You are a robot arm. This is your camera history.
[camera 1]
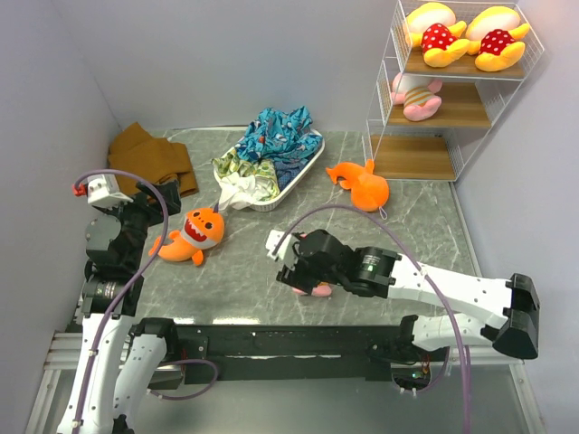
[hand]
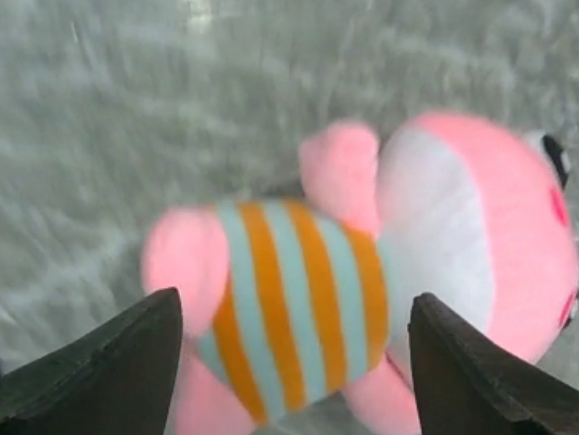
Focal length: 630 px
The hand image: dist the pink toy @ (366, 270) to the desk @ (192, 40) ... 12.1 cm
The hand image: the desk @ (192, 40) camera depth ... 26.5 cm
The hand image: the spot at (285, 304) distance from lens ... 22.2 cm
